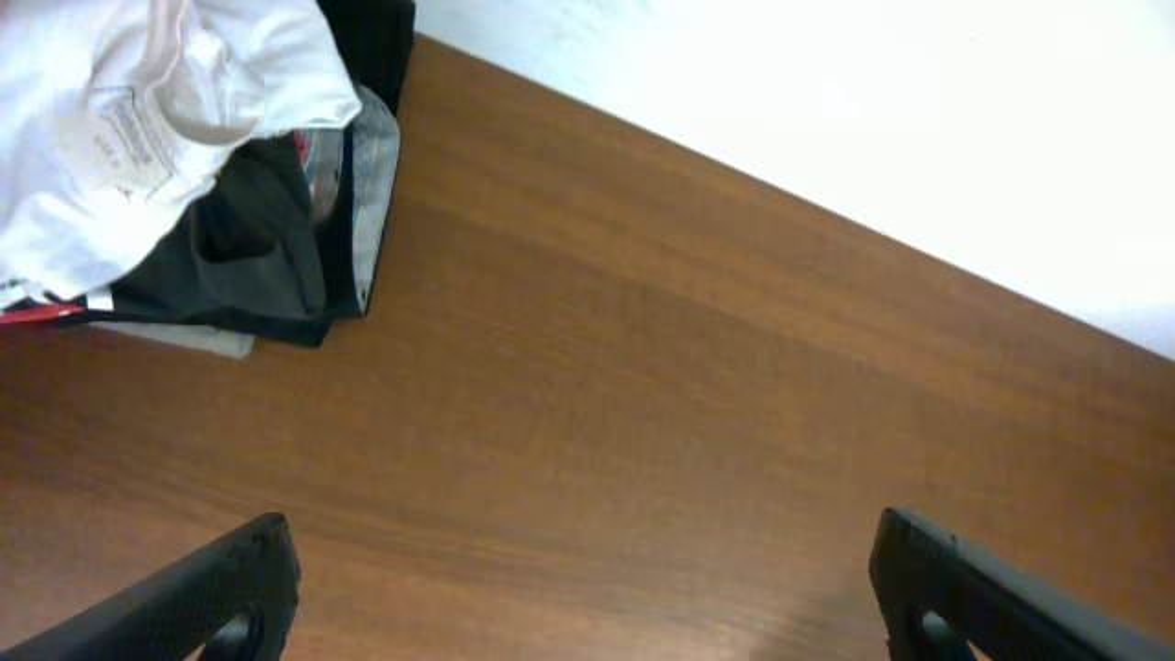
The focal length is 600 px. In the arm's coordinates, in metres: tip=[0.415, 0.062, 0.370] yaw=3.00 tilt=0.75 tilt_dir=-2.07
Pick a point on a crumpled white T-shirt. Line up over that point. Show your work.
Crumpled white T-shirt: at (156, 92)
Spot straight below the gripper: (433, 487)
Gap right in the picture ≈ -0.164 m
Gap up in the picture ≈ 0.204 m
Picture right, in the arm's axes = (cos(yaw), sin(yaw)) = (cos(3.00), sin(3.00)) = (-0.990, 0.141)
Picture up, in the arm's axes = (-sin(yaw), cos(yaw)) = (-0.141, -0.990)
Move = gap right · picture right + gap up · picture up = -0.164 · (-0.990, 0.141) + 0.204 · (-0.141, -0.990) = (0.134, -0.225) m
Goal = tip + move = (0.415, 0.062) + (0.134, -0.225) = (0.549, -0.163) m
Length of the move = √(0.134² + (-0.225)²) = 0.262 m
Lined up before the move (within 0.02 m)? 0.262 ≥ 0.02, so no
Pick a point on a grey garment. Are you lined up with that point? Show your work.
Grey garment: at (377, 184)
Spot straight below the gripper: (433, 487)
Gap right in the picture ≈ -0.058 m
Gap up in the picture ≈ 0.222 m
Picture right, in the arm's axes = (cos(yaw), sin(yaw)) = (cos(3.00), sin(3.00)) = (-0.990, 0.141)
Picture up, in the arm's axes = (-sin(yaw), cos(yaw)) = (-0.141, -0.990)
Move = gap right · picture right + gap up · picture up = -0.058 · (-0.990, 0.141) + 0.222 · (-0.141, -0.990) = (0.026, -0.228) m
Goal = tip + move = (0.415, 0.062) + (0.026, -0.228) = (0.441, -0.166) m
Length of the move = √(0.026² + (-0.228)²) = 0.229 m
Lined up (within 0.02 m)? 0.229 ≥ 0.02, so no
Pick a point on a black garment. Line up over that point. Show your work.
Black garment: at (276, 257)
Spot straight below the gripper: (433, 487)
Gap right in the picture ≈ -0.103 m
Gap up in the picture ≈ 0.130 m
Picture right, in the arm's axes = (cos(yaw), sin(yaw)) = (cos(3.00), sin(3.00)) = (-0.990, 0.141)
Picture up, in the arm's axes = (-sin(yaw), cos(yaw)) = (-0.141, -0.990)
Move = gap right · picture right + gap up · picture up = -0.103 · (-0.990, 0.141) + 0.130 · (-0.141, -0.990) = (0.084, -0.143) m
Goal = tip + move = (0.415, 0.062) + (0.084, -0.143) = (0.499, -0.081) m
Length of the move = √(0.084² + (-0.143)²) = 0.166 m
Lined up before the move (within 0.02 m)? 0.166 ≥ 0.02, so no
